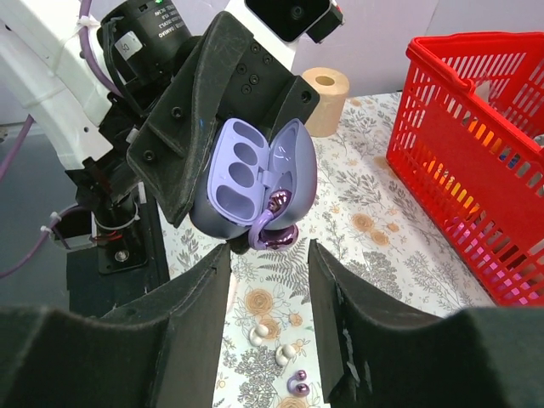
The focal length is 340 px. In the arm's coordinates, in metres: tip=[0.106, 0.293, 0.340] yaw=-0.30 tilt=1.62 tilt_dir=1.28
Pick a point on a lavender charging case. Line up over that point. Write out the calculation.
Lavender charging case: at (246, 169)
Where the gripper would land: (269, 250)
Error right in the image: about -0.013 m
Error up in the image: about 0.027 m
Image right, in the arm's axes = (cos(yaw), sin(yaw)) = (cos(-0.30), sin(-0.30)) = (0.955, -0.296)
Image up, in the arm's axes = (-sin(yaw), cos(yaw)) = (0.296, 0.955)
Move = error right * image right + error up * image up = -0.013 * (0.955, -0.296) + 0.027 * (0.296, 0.955) = (-0.004, 0.030) m
Goal = tip + move = (0.106, 0.293) + (-0.004, 0.030) = (0.102, 0.323) m
Distance to move = sqrt((-0.004)^2 + 0.030^2) = 0.030 m
Already lined up (within 0.02 m)? 0.030 >= 0.02, so no
